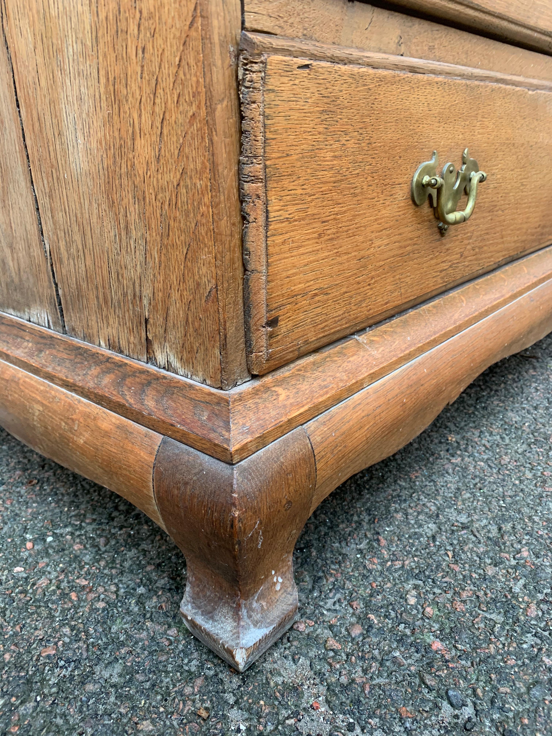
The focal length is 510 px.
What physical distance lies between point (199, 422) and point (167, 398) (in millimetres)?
57

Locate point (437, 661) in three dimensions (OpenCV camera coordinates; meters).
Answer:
(0.18, 0.32, 0.56)

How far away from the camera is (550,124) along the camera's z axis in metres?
0.90

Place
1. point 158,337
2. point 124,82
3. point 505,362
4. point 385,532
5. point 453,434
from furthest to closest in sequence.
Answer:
point 505,362 → point 453,434 → point 385,532 → point 158,337 → point 124,82

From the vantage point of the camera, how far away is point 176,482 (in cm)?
51

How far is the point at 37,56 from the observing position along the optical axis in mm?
511

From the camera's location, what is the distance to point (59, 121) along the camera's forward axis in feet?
1.73

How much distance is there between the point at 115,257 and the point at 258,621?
0.42 meters

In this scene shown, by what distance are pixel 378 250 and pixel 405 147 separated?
12 cm

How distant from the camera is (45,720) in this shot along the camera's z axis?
0.50m

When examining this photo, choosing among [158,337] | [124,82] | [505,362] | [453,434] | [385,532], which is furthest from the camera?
[505,362]

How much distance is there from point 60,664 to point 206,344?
39 cm

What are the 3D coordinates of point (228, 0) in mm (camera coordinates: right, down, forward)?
(-37, -281, 389)

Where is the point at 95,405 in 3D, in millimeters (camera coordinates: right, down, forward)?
(-214, 45, 604)

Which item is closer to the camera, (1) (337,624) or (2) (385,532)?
(1) (337,624)

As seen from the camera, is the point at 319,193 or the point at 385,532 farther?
the point at 385,532

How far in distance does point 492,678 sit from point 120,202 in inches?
24.6

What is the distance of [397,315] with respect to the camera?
2.31 feet

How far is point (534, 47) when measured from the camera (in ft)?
2.62

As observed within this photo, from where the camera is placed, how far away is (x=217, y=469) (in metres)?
0.48

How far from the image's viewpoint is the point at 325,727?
496 mm

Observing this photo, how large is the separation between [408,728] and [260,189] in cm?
53

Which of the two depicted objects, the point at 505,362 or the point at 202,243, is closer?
the point at 202,243
